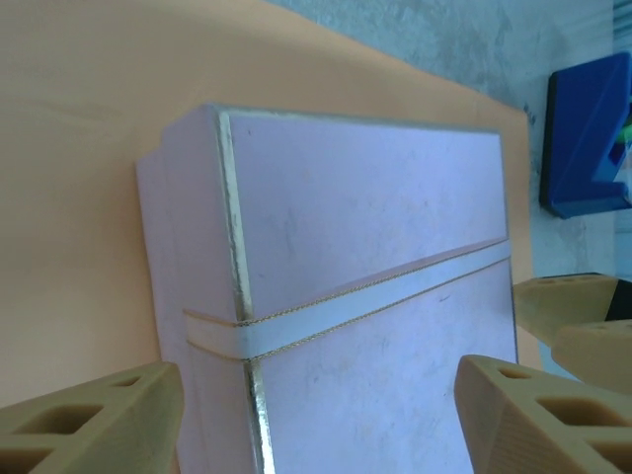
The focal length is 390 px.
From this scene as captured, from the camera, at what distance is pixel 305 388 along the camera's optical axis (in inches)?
4.08

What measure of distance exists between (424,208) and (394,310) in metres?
0.039

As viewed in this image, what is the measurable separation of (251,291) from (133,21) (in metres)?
0.117

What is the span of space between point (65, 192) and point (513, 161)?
1.154 ft

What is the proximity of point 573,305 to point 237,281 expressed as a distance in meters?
0.213

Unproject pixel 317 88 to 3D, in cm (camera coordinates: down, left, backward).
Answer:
(-7.6, -0.3, -20.0)

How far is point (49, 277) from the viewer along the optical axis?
12.4 cm

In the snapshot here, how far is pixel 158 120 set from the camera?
14.8cm

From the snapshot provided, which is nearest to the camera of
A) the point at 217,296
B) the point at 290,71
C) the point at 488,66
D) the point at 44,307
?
the point at 217,296

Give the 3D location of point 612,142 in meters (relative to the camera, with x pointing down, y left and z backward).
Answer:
(-0.087, -0.283, -0.359)

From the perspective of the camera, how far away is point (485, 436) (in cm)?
7.9

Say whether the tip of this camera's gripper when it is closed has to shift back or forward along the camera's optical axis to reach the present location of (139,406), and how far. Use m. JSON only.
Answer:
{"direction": "back", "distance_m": 0.020}

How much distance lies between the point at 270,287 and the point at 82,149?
0.287 feet

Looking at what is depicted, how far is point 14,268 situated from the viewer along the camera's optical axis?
11.9cm

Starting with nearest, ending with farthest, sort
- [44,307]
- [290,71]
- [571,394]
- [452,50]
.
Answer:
[571,394] → [44,307] → [290,71] → [452,50]

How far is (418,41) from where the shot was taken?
258 mm

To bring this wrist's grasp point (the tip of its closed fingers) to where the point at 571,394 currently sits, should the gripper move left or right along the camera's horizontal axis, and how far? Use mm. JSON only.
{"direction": "right", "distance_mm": 47}

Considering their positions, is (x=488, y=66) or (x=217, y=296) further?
(x=488, y=66)

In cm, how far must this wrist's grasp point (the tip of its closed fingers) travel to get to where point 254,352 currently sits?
1.6

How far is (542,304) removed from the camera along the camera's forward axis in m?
0.221

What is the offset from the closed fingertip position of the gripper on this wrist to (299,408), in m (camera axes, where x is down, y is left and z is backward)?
(0.012, 0.004, -0.009)

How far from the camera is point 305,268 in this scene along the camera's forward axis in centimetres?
10.4

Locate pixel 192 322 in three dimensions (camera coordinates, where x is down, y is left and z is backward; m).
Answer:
(0.026, 0.036, -0.115)

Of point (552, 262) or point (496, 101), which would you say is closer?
point (496, 101)

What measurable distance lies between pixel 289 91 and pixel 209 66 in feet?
0.137

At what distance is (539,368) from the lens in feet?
1.253

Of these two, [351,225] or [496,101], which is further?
[496,101]
